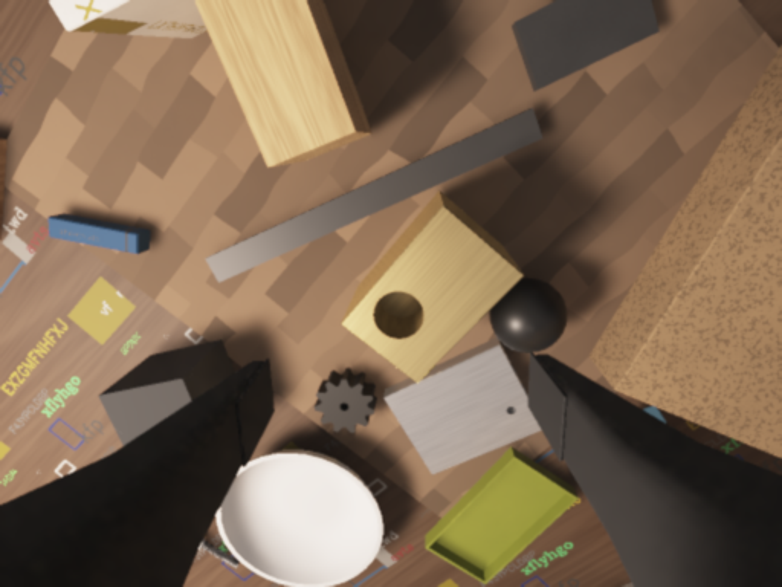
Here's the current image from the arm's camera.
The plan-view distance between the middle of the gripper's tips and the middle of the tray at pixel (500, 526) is 208 millimetres.
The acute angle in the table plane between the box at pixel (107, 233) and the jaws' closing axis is 12 degrees.
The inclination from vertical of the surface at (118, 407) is 90 degrees.
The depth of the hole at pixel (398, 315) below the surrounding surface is 30 millimetres.
